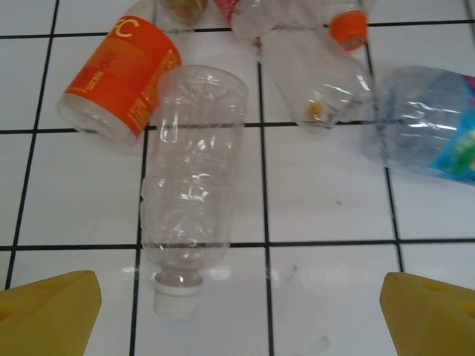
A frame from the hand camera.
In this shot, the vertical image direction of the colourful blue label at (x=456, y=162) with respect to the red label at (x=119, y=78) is down.
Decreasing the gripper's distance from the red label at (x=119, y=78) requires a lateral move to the left.
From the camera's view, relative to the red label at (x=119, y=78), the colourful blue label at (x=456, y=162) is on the right.
